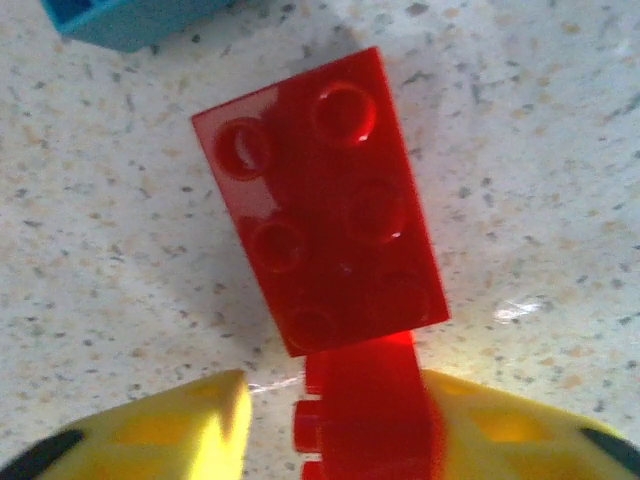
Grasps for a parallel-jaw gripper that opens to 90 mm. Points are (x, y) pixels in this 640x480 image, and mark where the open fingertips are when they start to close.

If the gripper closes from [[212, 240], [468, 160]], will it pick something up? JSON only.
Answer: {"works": true}

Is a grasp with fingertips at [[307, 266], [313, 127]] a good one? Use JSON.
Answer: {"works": false, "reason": "too_narrow"}

